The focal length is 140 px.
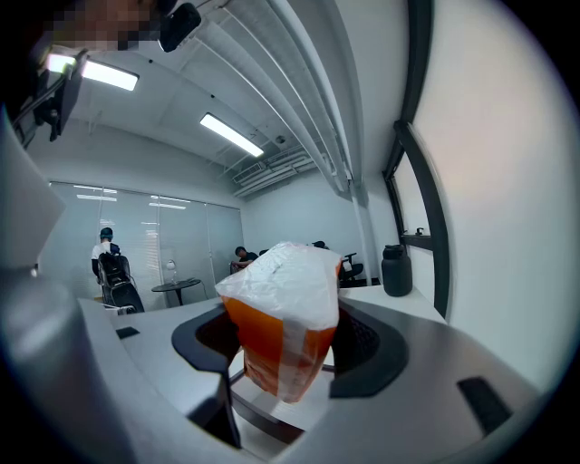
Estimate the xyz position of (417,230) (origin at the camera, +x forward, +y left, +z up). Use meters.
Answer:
(1.028, -1.205, -0.016)

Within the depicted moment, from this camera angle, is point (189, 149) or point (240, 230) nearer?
point (189, 149)

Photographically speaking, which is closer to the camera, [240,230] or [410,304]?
[410,304]

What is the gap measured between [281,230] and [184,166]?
2828 mm

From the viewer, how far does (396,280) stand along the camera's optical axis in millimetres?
479

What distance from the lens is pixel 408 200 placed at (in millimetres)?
1140

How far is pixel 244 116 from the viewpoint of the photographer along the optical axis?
5.889 feet

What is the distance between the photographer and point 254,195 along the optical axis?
12.951 ft

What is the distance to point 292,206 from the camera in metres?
3.373

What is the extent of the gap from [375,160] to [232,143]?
283.0 cm

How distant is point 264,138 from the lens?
2567mm

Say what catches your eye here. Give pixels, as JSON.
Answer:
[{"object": "pack", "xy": [283, 318]}]

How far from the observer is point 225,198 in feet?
11.488

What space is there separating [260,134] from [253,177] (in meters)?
1.074

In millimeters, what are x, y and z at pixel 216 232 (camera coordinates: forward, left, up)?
(3109, 1834, -85)

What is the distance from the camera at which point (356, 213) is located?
90.08 inches

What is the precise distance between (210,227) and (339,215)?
299.5cm
